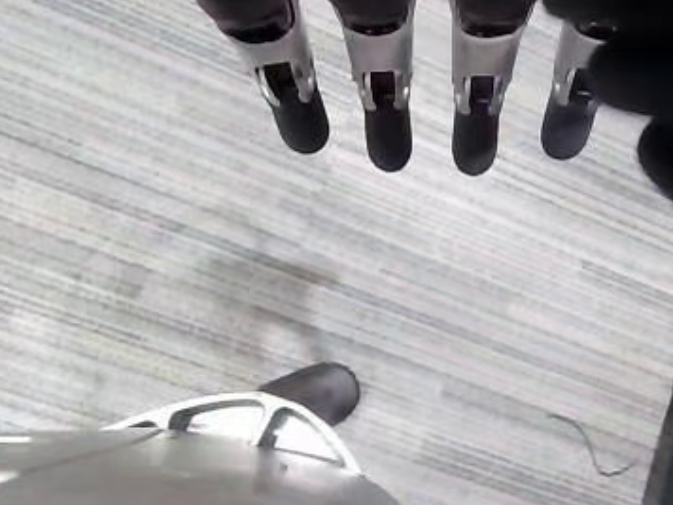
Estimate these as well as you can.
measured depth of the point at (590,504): 58 cm.
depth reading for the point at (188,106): 65 cm.
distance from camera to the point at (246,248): 63 cm.
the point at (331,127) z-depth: 66 cm.
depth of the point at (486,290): 63 cm.
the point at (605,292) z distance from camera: 63 cm.
